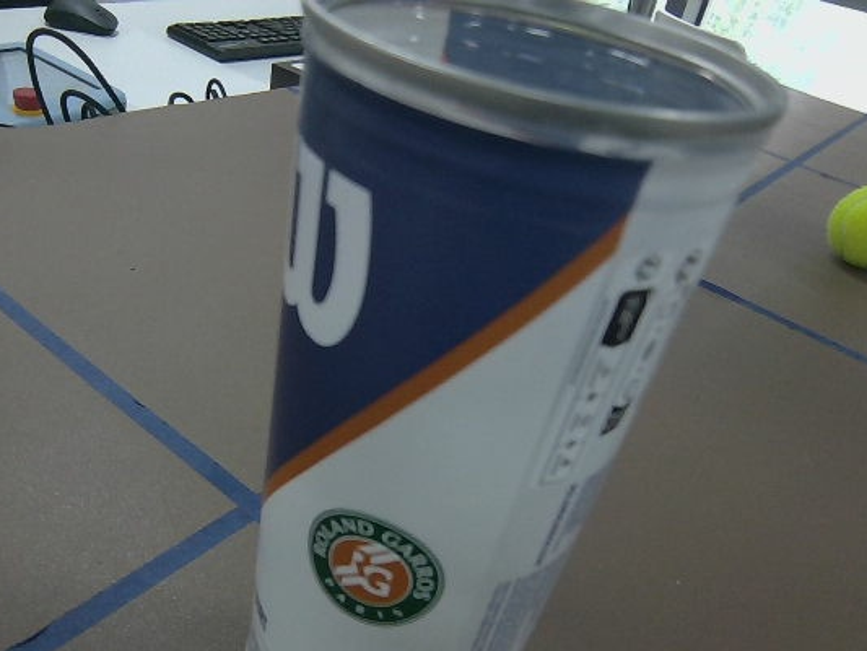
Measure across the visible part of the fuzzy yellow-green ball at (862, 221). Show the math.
Physical size ≈ 6.3 cm
Endpoints: (862, 187), (862, 267)
Apparent size = 267 - 187 = 80 px
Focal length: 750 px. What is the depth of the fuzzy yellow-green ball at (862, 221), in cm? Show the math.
Distance = focal length × physical size / apparent size = 750 × 6.3 / 80 = 59.1 cm
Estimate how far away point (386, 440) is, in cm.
13.0
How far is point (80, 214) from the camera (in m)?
0.483
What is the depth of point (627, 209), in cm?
9.9
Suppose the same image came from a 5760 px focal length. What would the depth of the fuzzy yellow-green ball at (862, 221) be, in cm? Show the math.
Distance = focal length × physical size / apparent size = 5760 × 6.3 / 80 = 453.6 cm
